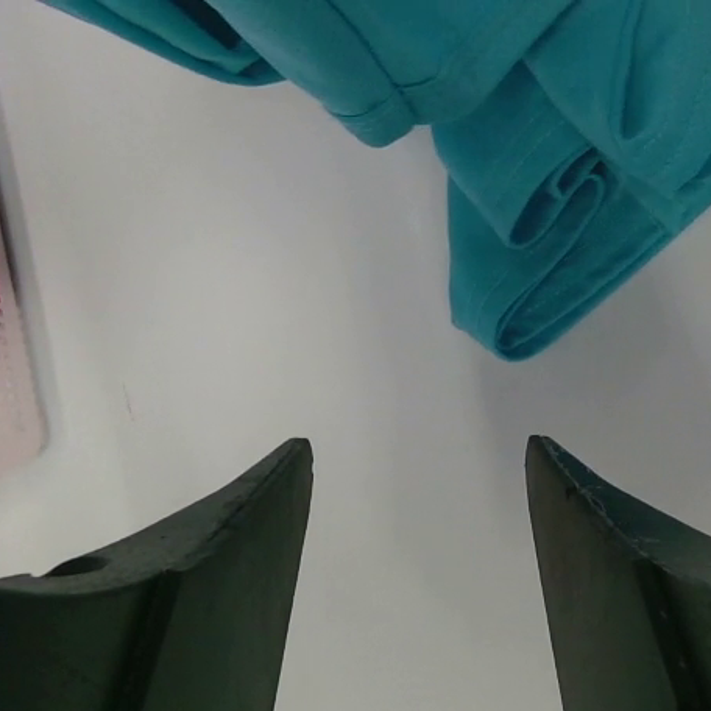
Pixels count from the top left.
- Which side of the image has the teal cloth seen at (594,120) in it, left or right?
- right
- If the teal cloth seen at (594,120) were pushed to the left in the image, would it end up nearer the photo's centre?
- yes
